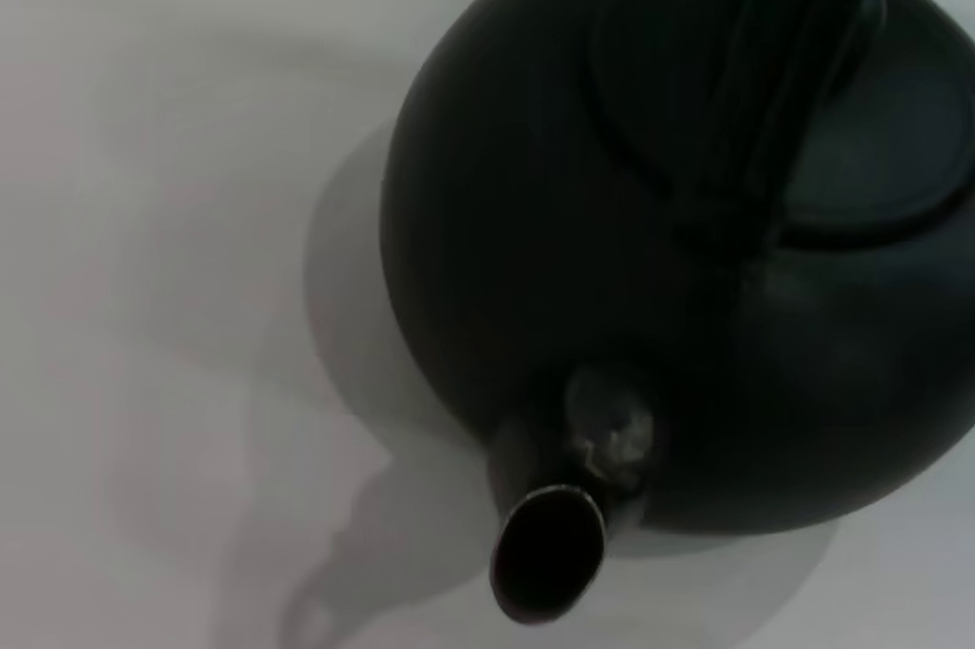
Taking depth into account, the lid @ [895, 138] and the open spout @ [547, 549] are 102 mm apart.
In this image, the depth of the handle @ [760, 92] is roughly 159 mm.
Taking depth into account, the bare table @ [63, 346] and the teapot @ [686, 256] are 145 mm apart.
